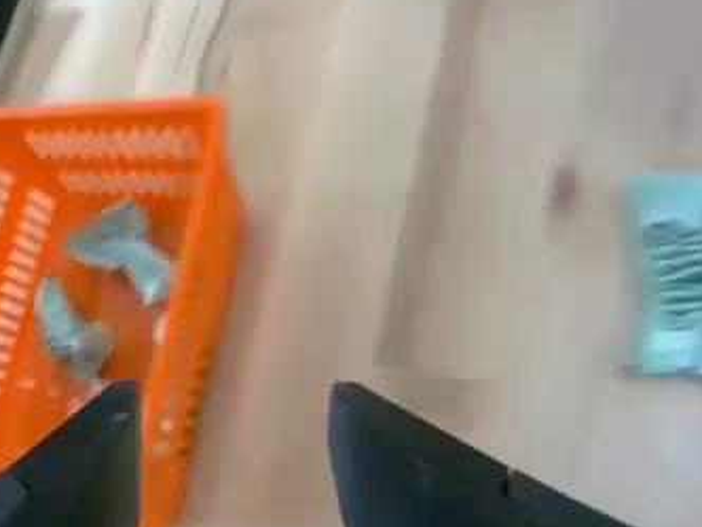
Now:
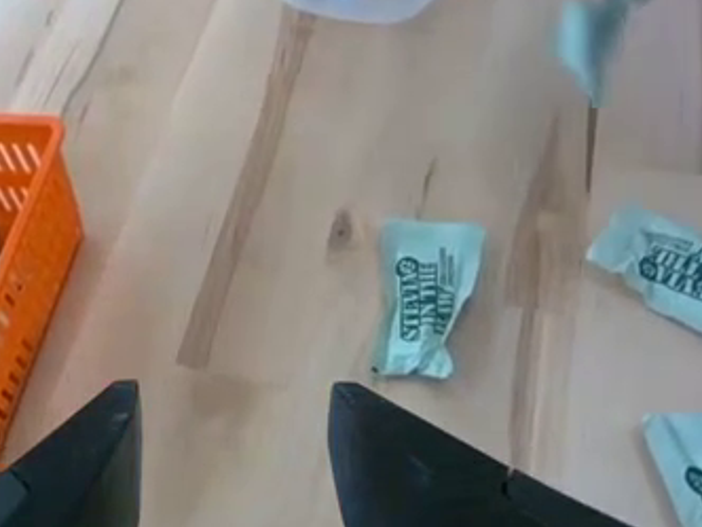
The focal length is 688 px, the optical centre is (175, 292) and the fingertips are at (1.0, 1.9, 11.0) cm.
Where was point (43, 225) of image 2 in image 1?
[211, 221]
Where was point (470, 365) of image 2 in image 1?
out of view
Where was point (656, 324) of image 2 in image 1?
out of view
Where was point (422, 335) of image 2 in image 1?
[697, 323]
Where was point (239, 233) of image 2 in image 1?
[432, 205]
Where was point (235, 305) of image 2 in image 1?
[437, 292]
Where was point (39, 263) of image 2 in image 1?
[210, 265]
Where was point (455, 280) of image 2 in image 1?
out of view
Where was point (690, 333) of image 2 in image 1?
out of view
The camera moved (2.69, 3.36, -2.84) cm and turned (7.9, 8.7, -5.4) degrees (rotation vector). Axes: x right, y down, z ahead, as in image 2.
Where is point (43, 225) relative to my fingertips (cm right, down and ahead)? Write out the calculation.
In image 1: (211, 221)
Lens distortion: small
Corrected for the turn = (211, 221) rotated by (-7.9, -8.7, 5.4) degrees = (108, 315)
Parallax in y = 315 - 225 = 90 px
Pixels from centre = 315 - 292 = 23 px
Depth = (focal length * move down - pixels from centre * move ahead) / parallax = (688 * 3.36 - 23 * (-2.84)) / 90 = (2311.68 - (-65.32)) / 90 = 2377 / 90 = 26.4 cm
Right of the camera = (x - centre x) * depth / focal length = (43 - 175) * 26.4 / 688 = -5.1 cm
Down from the camera = (y - centre y) * depth / focal length = (225 - 292) * 26.4 / 688 = -2.6 cm
From the fingertips = (right, down, depth) - fingertips = (-5.1, -2.6, 26.4) - (1.0, 1.9, 11.0) = (-6.1, -4.5, 15.4) cm
Between the fingers? no
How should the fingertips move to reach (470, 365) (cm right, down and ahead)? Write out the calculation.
In image 1: out of view, so can't triangulate
Estimated depth ~ 22.9 cm
Right of the camera = (x - centre x) * depth / focal length = (470 - 175) * 22.9 / 688 = 9.8 cm
Down from the camera = (y - centre y) * depth / focal length = (365 - 292) * 22.9 / 688 = 2.4 cm
From the fingertips = (right, down, depth) - fingertips = (9.8, 2.4, 22.9) - (1.0, 1.9, 11.0) = (8.8, 0.5, 11.9) cm
Between the fingers? no
